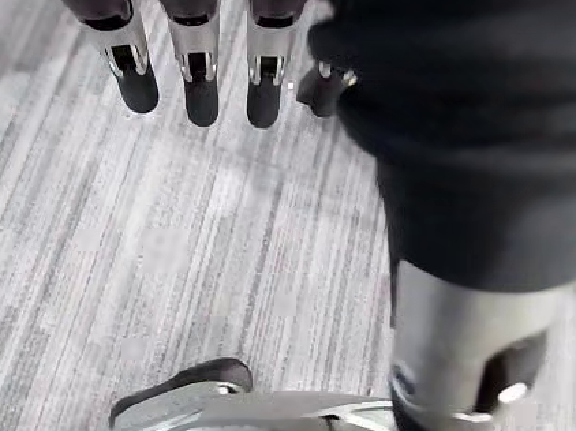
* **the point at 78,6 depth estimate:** 108 millimetres.
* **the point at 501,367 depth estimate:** 77 millimetres.
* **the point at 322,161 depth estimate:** 679 millimetres.
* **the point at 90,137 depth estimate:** 566 millimetres.
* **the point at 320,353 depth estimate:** 607 millimetres.
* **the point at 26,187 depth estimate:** 525 millimetres.
